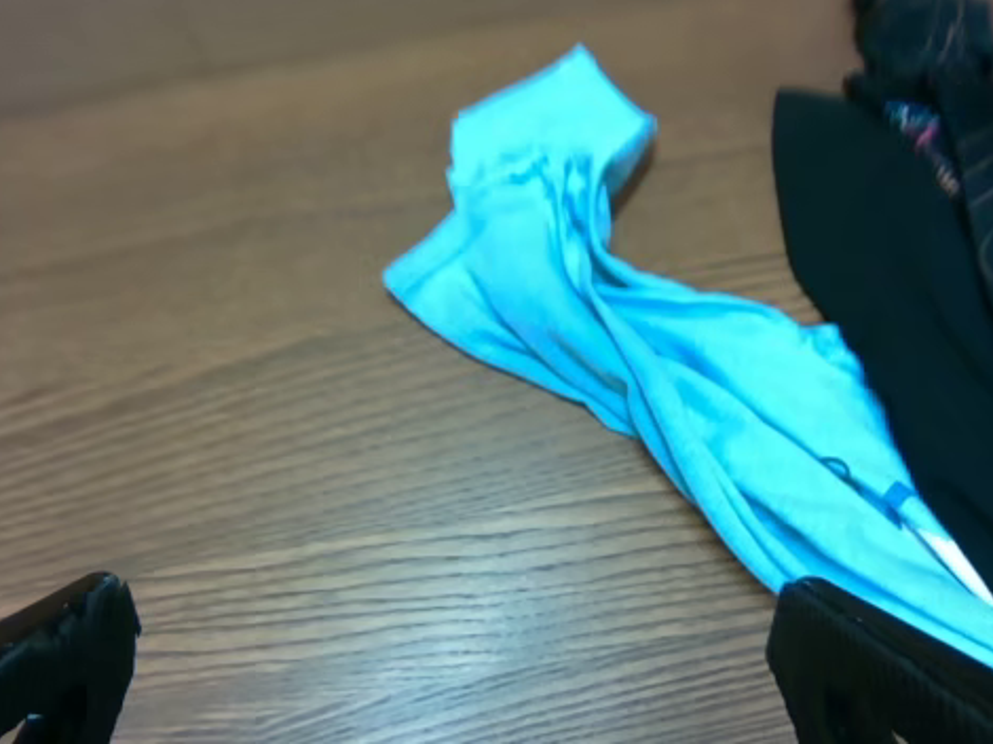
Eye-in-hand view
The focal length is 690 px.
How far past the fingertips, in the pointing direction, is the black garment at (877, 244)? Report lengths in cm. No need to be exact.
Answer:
30 cm forward.
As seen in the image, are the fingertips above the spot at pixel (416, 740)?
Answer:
Yes.
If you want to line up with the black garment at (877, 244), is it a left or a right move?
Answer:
For the black garment at (877, 244), it's right.
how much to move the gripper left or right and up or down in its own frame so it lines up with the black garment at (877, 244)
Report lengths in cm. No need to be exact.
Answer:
Move the gripper 24 cm right and 3 cm down.
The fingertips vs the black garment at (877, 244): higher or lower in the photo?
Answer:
The fingertips are lower in the photo.
